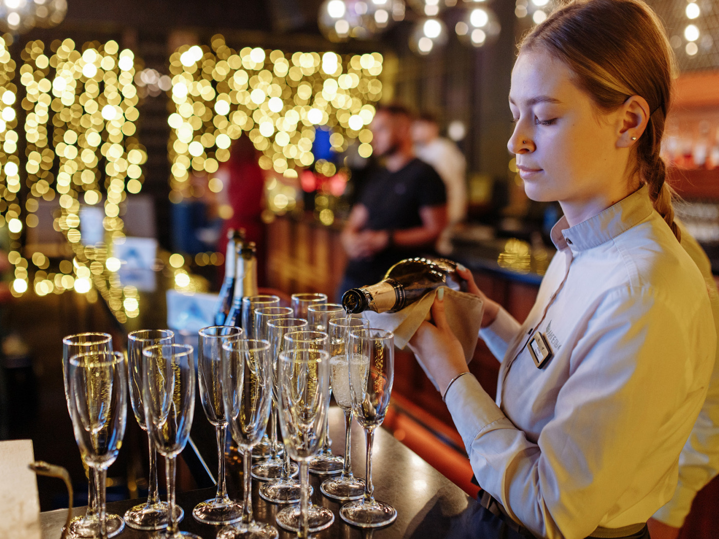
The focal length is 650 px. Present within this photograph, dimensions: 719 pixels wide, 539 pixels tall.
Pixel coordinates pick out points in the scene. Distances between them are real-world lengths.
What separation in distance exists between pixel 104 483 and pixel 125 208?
5035mm

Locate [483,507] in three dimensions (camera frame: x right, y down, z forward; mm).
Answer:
(200, 384, 1054)

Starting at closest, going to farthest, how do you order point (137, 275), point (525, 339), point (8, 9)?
point (525, 339), point (137, 275), point (8, 9)

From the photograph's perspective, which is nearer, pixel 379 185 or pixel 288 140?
pixel 379 185

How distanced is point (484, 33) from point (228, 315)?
10.6ft

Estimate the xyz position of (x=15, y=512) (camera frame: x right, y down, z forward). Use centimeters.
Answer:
(-44, 31, 84)

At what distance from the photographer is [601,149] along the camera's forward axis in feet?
3.52

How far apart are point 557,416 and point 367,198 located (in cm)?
286

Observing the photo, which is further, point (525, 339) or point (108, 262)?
point (108, 262)

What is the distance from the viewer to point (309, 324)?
1.27 meters

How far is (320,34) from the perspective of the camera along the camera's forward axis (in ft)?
28.2

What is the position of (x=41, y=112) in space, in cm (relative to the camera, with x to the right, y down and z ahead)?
(-370, -183, 757)

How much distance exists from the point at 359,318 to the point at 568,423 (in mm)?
412

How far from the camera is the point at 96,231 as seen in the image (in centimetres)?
415

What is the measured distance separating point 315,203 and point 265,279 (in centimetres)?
230

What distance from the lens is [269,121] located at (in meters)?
8.54

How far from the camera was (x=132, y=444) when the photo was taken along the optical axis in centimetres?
285

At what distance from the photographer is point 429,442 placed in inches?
58.9

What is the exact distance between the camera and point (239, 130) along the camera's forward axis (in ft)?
27.7

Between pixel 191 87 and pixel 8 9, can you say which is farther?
pixel 191 87

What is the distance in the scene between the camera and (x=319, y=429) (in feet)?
3.01

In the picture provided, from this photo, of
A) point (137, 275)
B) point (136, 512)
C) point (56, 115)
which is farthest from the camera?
point (56, 115)

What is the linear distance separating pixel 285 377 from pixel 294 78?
812cm
